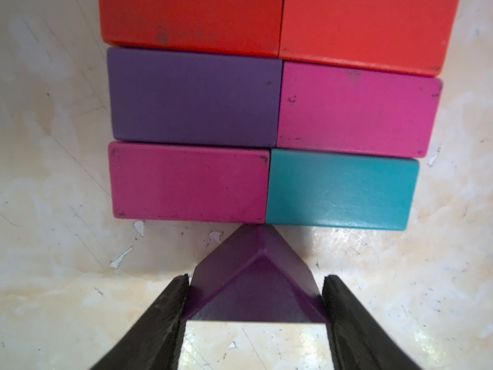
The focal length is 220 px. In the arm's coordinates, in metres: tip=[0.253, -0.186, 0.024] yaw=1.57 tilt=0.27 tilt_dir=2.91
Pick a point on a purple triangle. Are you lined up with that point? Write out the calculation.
Purple triangle: at (252, 266)
Going straight down, the gripper lands at: (253, 289)
Offset right in the image ~ -0.001 m
Offset up in the image ~ 0.022 m
Image right, in the arm's axes = (cos(yaw), sin(yaw)) = (cos(1.57), sin(1.57)) = (0.001, 1.000)
Image up, in the arm's axes = (-sin(yaw), cos(yaw)) = (-1.000, 0.001)
Move = offset right * image right + offset up * image up = -0.001 * (0.001, 1.000) + 0.022 * (-1.000, 0.001) = (-0.022, -0.001) m
Target = tip + move = (0.253, -0.186) + (-0.022, -0.001) = (0.231, -0.187) m
Length of the move = sqrt((-0.022)**2 + (-0.001)**2) = 0.022 m
Lined up (within 0.02 m)? 0.022 >= 0.02, so no
